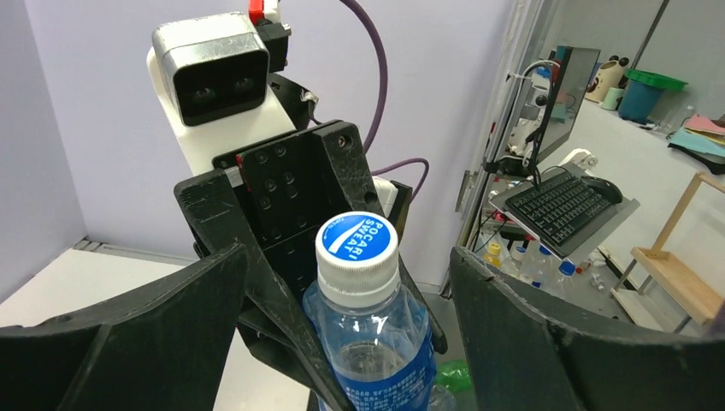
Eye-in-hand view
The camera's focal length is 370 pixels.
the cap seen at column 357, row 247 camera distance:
5 inches
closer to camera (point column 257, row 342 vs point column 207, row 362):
point column 207, row 362
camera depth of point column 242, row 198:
7 inches
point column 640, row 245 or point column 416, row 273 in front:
point column 416, row 273
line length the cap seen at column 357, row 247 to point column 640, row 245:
115 inches
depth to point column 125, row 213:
40 inches
